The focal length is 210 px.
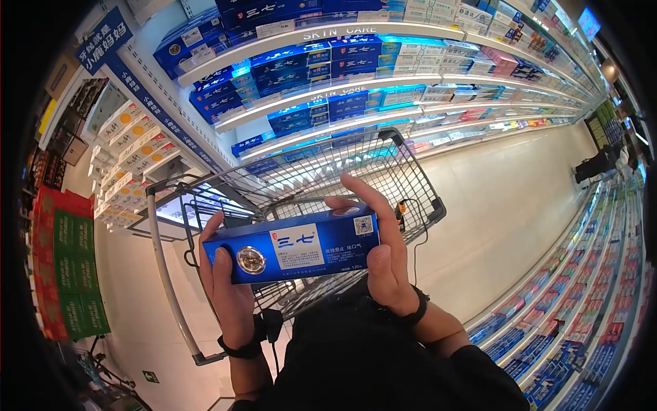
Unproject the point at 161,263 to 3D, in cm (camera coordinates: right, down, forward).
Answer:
(-44.5, 12.6, 37.7)

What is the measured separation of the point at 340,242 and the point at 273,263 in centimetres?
6.9

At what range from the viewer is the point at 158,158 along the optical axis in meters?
0.458

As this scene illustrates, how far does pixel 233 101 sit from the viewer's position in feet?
1.727

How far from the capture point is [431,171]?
155.1 cm

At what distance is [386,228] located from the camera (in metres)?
0.187

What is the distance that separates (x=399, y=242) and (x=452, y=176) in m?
1.578

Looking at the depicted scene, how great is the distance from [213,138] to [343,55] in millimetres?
493

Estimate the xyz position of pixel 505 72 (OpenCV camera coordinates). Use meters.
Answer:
(0.870, -0.731, 0.644)

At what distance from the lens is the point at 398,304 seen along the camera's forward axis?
8.57 inches

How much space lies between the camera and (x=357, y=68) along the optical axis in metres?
0.562

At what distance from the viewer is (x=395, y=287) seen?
192mm

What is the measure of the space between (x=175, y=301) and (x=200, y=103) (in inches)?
21.74

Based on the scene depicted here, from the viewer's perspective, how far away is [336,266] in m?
0.199

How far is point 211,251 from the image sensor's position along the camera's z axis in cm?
19.5

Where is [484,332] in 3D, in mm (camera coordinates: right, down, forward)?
(975, 795, 981)

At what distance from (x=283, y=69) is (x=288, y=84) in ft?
0.211

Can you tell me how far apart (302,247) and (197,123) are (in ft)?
1.831
